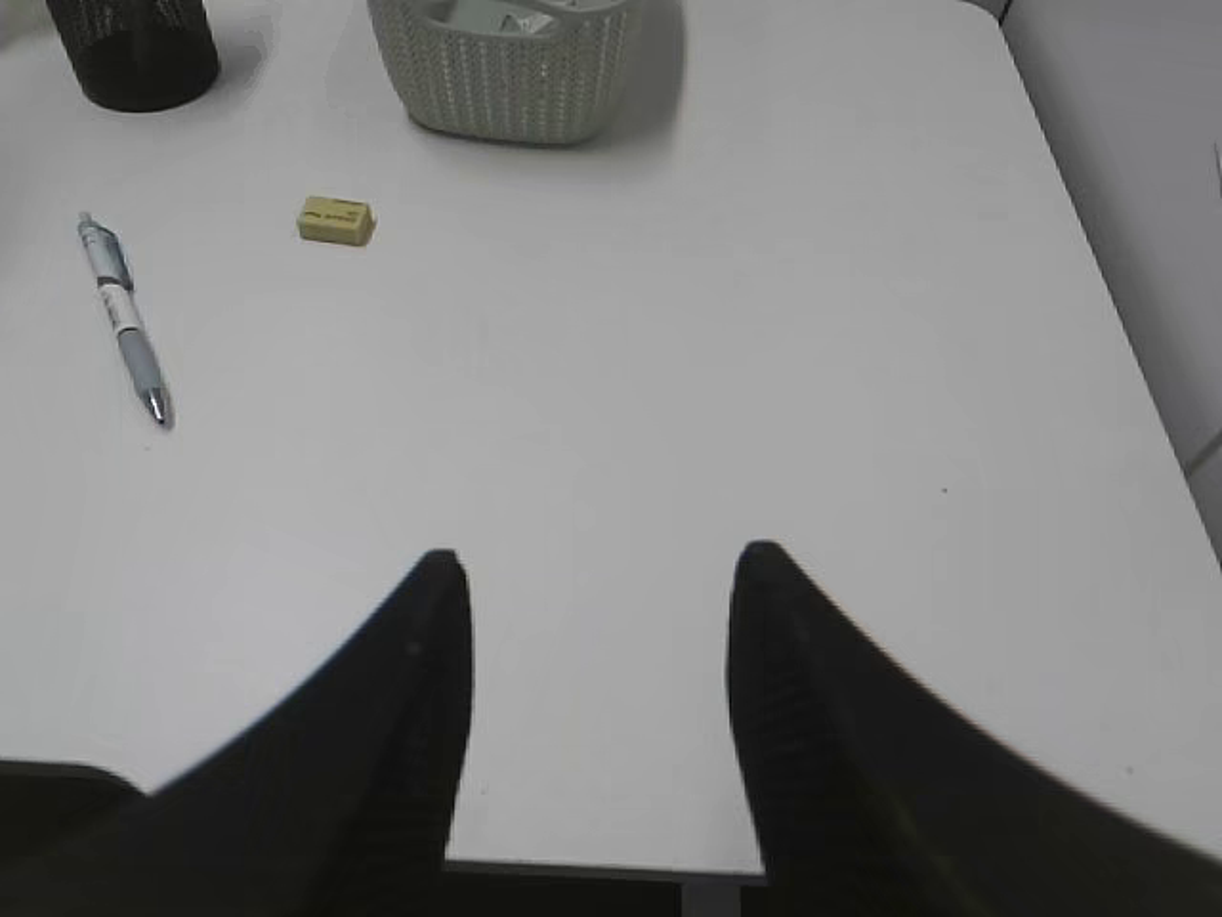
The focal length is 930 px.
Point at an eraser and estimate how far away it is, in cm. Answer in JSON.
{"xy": [329, 220], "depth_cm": 47.1}
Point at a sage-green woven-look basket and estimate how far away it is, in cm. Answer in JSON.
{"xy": [527, 71], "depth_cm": 48.5}
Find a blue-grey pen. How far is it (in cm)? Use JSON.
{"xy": [104, 249], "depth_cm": 45.0}
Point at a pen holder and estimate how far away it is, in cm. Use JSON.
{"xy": [142, 56], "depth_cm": 50.8}
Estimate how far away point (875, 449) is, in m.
0.41
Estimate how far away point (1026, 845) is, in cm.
6.2
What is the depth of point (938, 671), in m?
0.35
